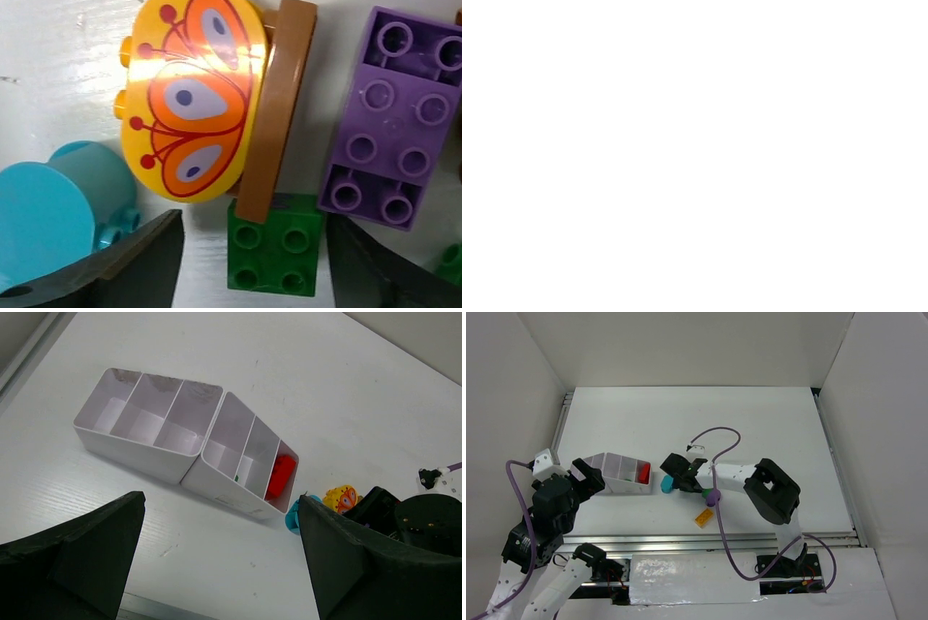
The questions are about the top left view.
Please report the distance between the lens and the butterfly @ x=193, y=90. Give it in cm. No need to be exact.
11 cm
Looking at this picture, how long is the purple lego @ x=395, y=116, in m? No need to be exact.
0.06 m
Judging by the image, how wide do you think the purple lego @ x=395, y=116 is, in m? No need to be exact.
0.03 m
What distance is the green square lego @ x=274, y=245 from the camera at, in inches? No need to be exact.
5 in
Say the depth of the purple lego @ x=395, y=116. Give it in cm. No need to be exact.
12 cm
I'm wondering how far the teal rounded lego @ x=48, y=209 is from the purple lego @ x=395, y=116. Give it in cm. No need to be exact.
11 cm
